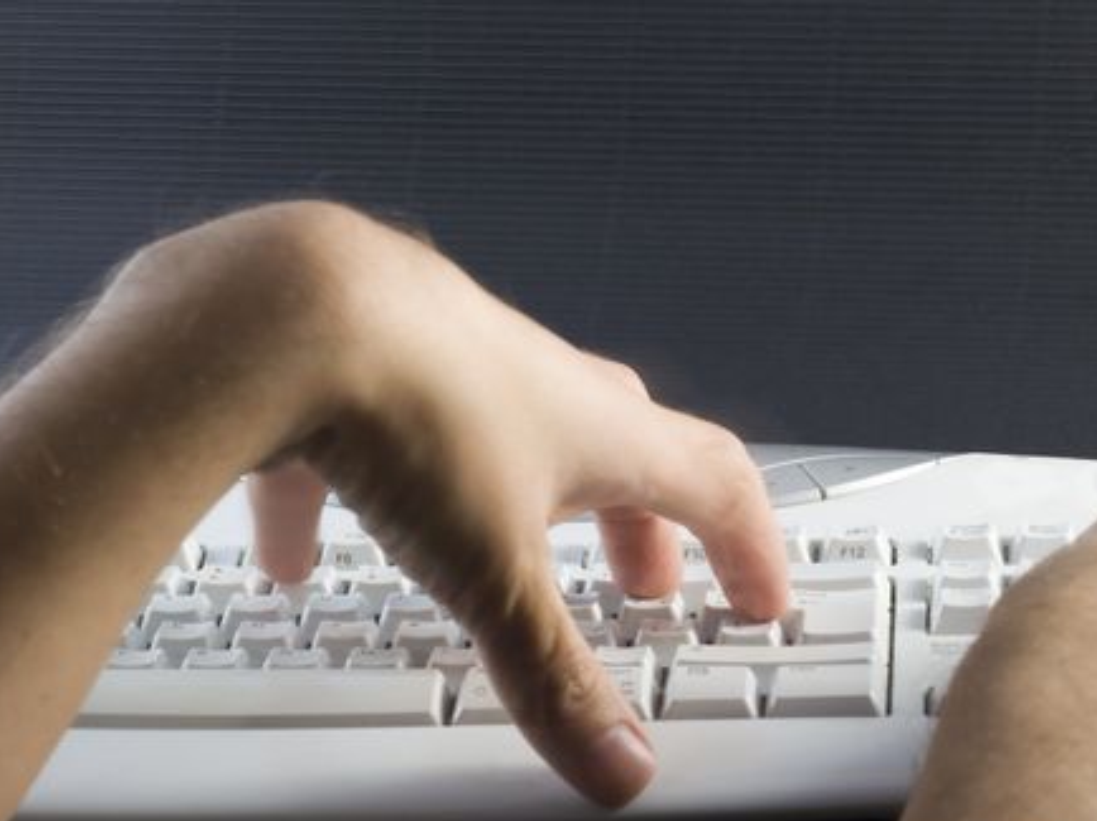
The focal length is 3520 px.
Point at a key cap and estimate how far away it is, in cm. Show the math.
Location: (266, 698)
Endpoints: (84, 701), (443, 698)
Size in pixels = √((443 − 84)² + (701 − 698)²) = 359 px
Real size ≈ 8.2 cm
Distance = focal length × real size ÷ size in pixels = 3520 × 8.2 ÷ 359 = 80.4 cm
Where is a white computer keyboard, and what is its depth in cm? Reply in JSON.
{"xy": [681, 658], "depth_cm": 80.5}
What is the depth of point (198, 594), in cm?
85.1
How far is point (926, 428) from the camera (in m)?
0.904
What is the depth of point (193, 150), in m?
0.945
